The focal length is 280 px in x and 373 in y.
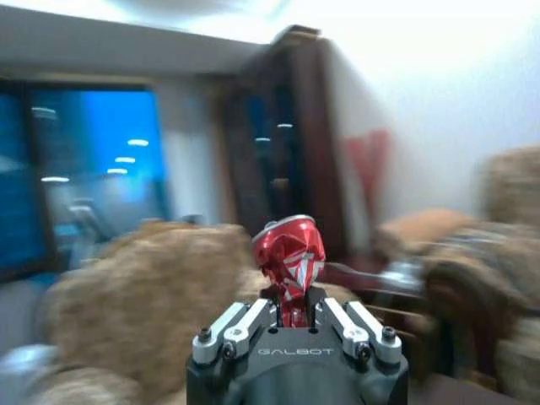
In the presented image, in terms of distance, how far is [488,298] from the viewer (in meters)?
0.889

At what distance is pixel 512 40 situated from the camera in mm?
1396

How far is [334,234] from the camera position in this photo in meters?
2.209

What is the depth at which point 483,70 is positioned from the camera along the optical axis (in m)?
1.496

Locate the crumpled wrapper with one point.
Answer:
[289, 256]

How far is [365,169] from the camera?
6.522 feet

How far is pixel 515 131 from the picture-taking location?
1.431 metres

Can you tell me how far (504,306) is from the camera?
35.02 inches

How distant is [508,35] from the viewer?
1.405 m
